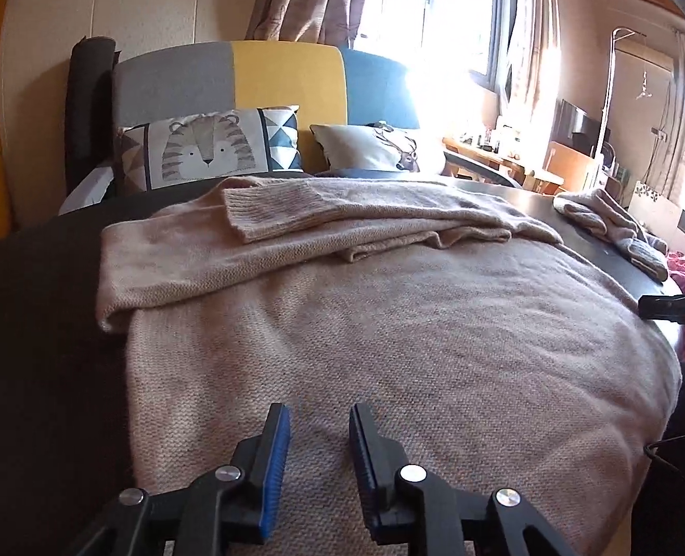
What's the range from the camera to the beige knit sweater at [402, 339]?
about 6.5 inches
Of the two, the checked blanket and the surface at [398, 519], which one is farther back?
not in view
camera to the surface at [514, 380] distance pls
about 5.8 inches
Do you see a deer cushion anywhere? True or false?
true
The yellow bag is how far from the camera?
not found
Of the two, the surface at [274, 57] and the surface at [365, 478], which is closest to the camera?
the surface at [365, 478]
